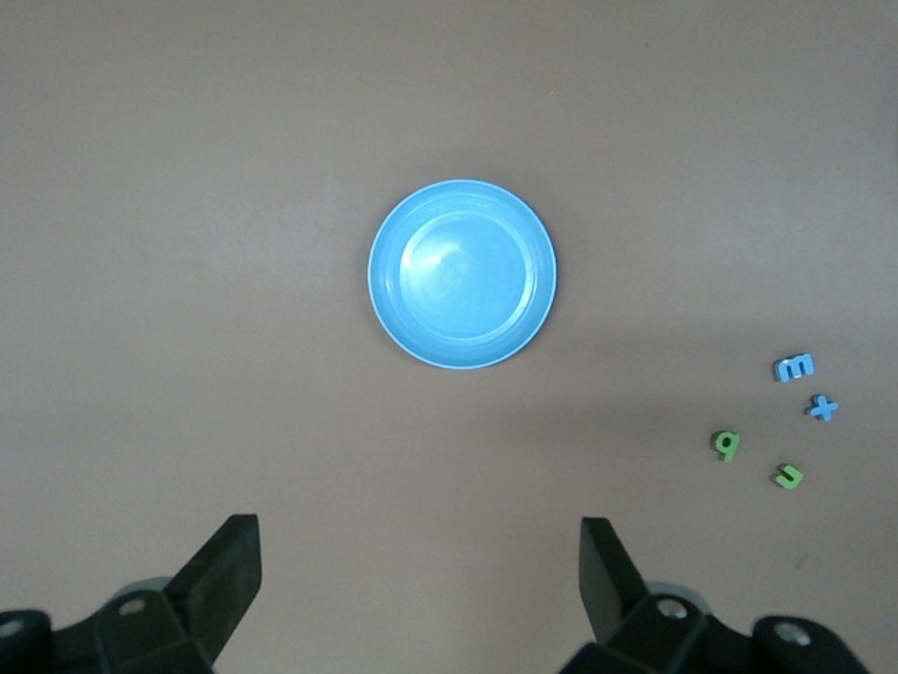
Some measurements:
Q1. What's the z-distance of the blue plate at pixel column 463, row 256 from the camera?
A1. Around 59.0 centimeters.

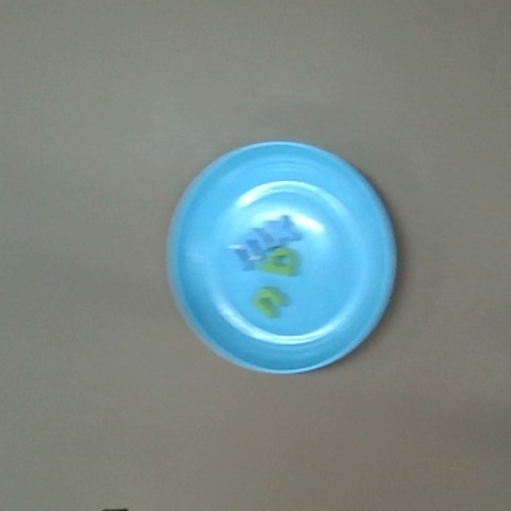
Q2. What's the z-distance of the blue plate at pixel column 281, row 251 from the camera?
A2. Around 50.0 centimeters.

